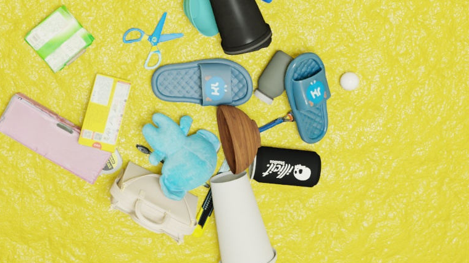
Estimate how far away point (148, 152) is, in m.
1.23
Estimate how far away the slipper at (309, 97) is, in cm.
118.5
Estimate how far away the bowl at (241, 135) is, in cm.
117.3
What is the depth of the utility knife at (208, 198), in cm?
126.6
